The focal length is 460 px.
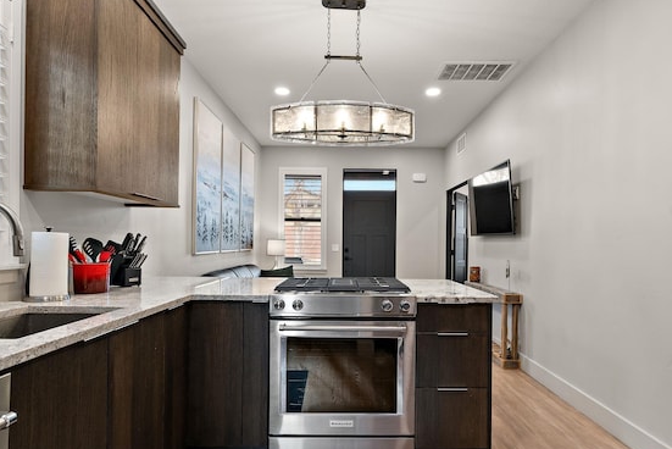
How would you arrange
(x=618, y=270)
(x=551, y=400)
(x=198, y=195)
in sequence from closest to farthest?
1. (x=618, y=270)
2. (x=551, y=400)
3. (x=198, y=195)

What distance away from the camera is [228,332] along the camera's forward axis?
2.34 m

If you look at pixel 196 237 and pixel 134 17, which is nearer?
pixel 134 17

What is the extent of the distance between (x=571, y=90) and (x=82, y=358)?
3463mm

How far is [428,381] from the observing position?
7.62 feet

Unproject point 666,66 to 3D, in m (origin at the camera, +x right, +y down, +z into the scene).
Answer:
(1.68, -0.80, 2.37)

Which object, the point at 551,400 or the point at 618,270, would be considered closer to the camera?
the point at 618,270

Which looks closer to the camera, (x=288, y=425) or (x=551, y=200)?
(x=288, y=425)

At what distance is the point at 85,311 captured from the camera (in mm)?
1803

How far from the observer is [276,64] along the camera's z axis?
425 centimetres

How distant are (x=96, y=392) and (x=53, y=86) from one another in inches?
50.9

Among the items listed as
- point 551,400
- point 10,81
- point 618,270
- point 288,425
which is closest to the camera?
point 10,81

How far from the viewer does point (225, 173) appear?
5217 millimetres

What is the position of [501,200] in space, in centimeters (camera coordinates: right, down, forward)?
(160, -23, 446)

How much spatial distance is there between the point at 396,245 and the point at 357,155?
5.25 feet

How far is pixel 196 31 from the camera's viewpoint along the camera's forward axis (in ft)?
11.8

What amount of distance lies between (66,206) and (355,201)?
559cm

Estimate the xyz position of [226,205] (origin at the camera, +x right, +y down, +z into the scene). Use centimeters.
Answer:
(-124, -21, 524)

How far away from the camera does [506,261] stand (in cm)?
461

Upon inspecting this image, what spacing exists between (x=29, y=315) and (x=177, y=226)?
216 cm

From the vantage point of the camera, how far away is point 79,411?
1.36 m

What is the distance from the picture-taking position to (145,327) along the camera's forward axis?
1.83 m

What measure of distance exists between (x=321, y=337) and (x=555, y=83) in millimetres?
2800
